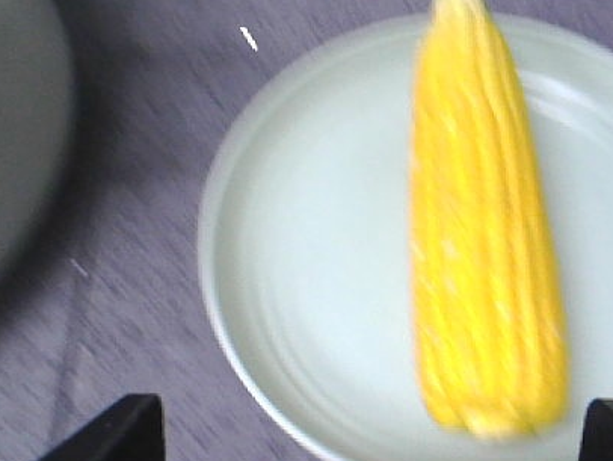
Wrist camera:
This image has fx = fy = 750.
How far away does the white plate located at <304, 257> sit from the point where this was shot, in centimetres? Digits only. 29
The white plate located at <304, 257> - right of the hand or not? nope
